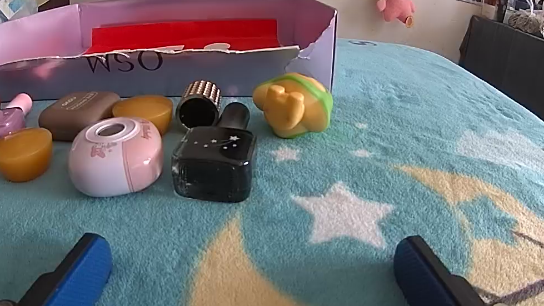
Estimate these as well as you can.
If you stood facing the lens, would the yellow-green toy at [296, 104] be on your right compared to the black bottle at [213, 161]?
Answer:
no
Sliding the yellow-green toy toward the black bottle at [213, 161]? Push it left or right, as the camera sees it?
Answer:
left
